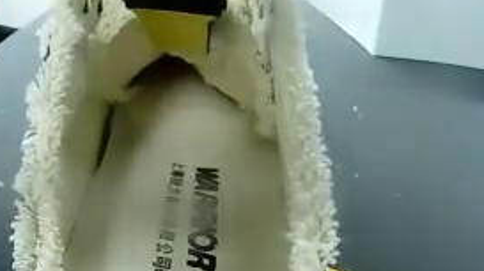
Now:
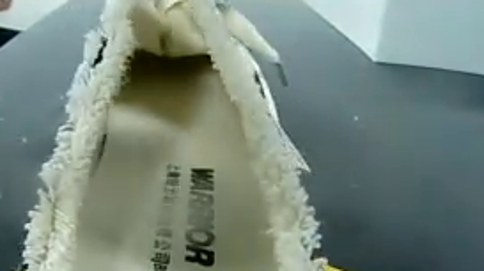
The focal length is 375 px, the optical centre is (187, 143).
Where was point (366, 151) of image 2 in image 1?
[366, 144]
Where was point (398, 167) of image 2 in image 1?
[398, 160]
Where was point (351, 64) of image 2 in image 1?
[351, 58]
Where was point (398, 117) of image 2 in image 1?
[398, 111]
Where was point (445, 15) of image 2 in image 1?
[445, 10]
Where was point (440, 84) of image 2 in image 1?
[440, 79]
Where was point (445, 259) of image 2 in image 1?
[446, 251]
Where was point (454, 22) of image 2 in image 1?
[454, 17]
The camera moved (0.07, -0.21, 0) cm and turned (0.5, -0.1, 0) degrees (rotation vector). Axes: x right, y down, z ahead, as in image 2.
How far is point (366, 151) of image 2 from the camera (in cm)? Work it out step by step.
In image 1: (366, 144)
Lens distortion: too large to triangulate
Depth ≈ 19.7 cm
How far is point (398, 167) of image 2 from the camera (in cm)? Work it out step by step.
In image 1: (398, 160)
Lens distortion: too large to triangulate
Depth ≈ 18.5 cm
